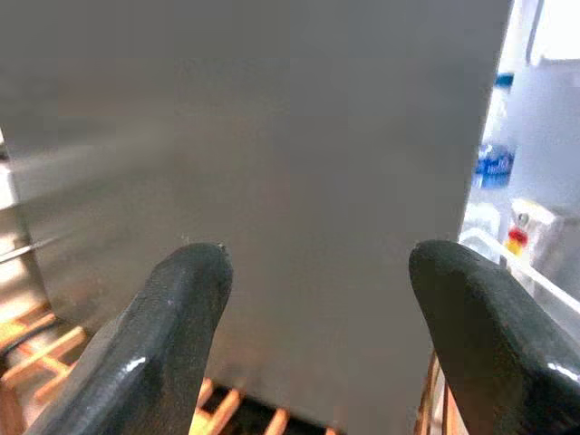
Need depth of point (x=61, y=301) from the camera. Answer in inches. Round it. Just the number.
16

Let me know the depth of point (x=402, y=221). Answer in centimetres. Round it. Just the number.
22

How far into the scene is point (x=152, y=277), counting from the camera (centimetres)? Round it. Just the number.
8

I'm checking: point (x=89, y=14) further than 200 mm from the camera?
Yes

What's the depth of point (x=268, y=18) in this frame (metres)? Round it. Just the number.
0.21

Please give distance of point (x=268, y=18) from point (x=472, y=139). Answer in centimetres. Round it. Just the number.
13

